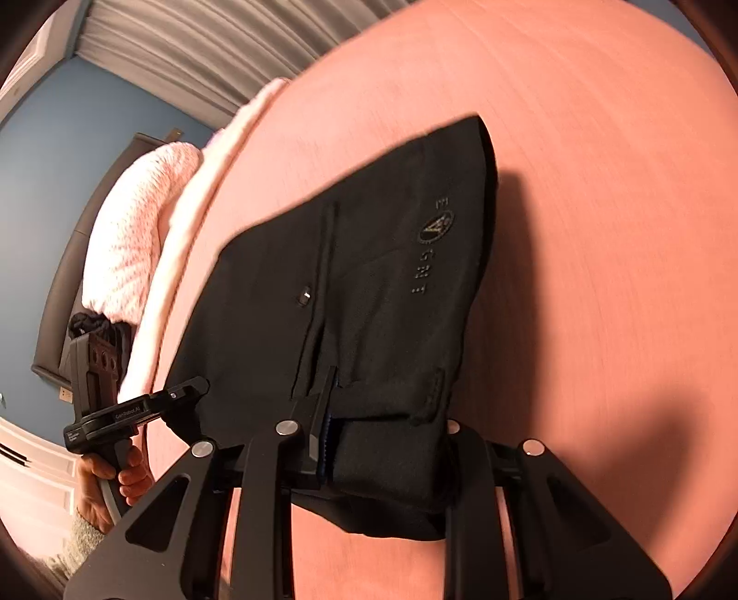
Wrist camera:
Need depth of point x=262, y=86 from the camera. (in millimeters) 1290 millimeters
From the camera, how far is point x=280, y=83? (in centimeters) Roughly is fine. 94 centimeters
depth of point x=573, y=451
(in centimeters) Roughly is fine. 9 centimeters
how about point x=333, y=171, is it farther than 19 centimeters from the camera Yes
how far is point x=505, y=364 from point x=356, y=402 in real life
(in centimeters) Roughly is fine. 8 centimeters
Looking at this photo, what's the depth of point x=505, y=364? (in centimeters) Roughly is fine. 13 centimeters
